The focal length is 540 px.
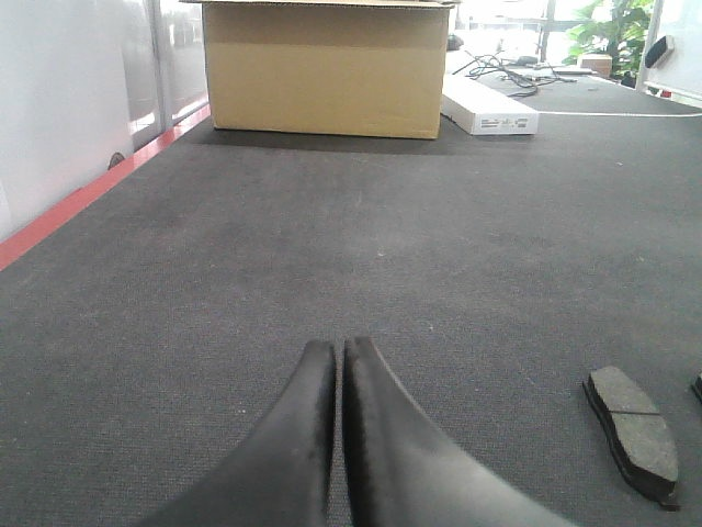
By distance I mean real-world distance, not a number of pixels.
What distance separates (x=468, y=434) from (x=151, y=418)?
202 millimetres

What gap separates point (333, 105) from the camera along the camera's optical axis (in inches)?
41.99

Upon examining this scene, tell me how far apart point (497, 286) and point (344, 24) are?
66.6 centimetres

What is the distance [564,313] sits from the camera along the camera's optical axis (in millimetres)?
480

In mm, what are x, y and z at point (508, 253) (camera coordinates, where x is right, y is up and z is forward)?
(185, -15, 594)

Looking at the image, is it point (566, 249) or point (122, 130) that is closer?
point (566, 249)

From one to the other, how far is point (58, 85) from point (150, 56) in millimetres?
372

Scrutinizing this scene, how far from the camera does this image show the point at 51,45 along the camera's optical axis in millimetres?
756

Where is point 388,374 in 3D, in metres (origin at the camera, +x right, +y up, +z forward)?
(0.009, -0.026, 0.102)

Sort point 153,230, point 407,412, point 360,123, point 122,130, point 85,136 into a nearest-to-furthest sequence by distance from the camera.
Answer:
1. point 407,412
2. point 153,230
3. point 85,136
4. point 122,130
5. point 360,123

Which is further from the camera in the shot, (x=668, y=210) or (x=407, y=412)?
(x=668, y=210)

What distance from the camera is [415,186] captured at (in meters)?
0.806

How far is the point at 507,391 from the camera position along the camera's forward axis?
0.383 m

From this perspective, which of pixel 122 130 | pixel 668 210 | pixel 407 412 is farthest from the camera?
pixel 122 130

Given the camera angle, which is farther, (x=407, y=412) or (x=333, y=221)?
(x=333, y=221)

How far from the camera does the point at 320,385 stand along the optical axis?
3.87 inches

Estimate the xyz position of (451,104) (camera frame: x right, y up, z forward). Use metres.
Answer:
(0.257, 0.308, 1.240)

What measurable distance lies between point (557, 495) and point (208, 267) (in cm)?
36.9

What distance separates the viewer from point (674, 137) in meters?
1.130

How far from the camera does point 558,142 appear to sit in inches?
42.48

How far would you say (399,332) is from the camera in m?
0.448

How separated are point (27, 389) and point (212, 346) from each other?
0.126 metres

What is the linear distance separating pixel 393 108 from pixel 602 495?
853 millimetres
